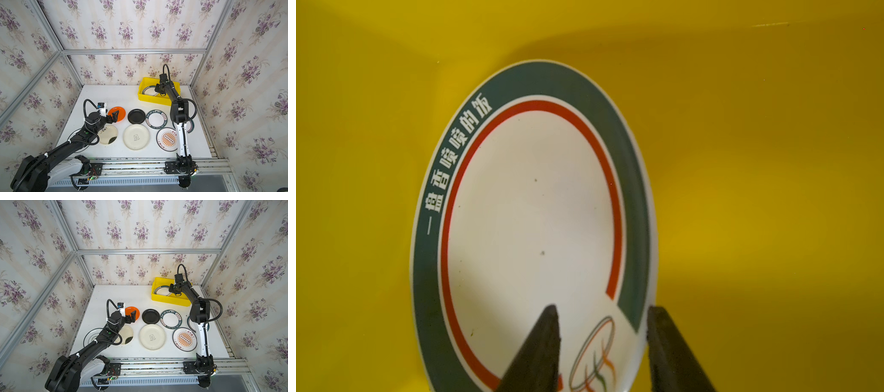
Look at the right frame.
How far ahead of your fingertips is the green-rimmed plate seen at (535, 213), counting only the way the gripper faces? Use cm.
Estimated 6.4 centimetres.
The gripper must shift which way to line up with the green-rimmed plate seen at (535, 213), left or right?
That's left.
